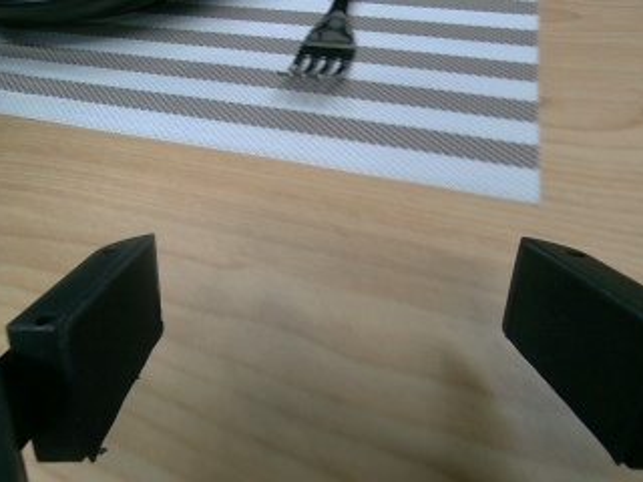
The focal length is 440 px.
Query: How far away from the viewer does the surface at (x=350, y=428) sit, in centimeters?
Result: Around 10.9 cm
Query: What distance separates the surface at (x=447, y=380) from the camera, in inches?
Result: Around 4.5 in
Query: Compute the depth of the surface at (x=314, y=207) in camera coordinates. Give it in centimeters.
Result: Around 14.6 cm
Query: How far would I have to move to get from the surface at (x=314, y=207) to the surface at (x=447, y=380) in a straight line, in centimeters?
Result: Around 6.6 cm
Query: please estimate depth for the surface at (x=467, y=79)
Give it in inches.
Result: Around 7.0 in
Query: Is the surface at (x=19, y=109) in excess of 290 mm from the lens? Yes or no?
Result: No
